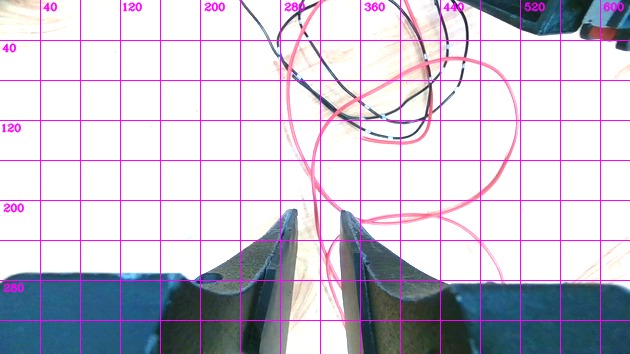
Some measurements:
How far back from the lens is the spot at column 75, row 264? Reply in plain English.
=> The spot at column 75, row 264 sits 0.149m from the camera.
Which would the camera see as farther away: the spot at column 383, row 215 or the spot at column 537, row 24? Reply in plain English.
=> Comparing the spot at column 383, row 215 with the spot at column 537, row 24, the object at greater depth is the spot at column 383, row 215.
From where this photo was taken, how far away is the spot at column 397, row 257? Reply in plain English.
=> From the viewpoint of this photo, the spot at column 397, row 257 is 0.092m away.
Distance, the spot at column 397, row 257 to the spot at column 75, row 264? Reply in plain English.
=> As the crow flies, the spot at column 397, row 257 to the spot at column 75, row 264 is 0.150m.
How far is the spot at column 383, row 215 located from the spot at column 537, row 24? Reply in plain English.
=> A string stretched from the spot at column 383, row 215 to the spot at column 537, row 24 would measure 0.109m.
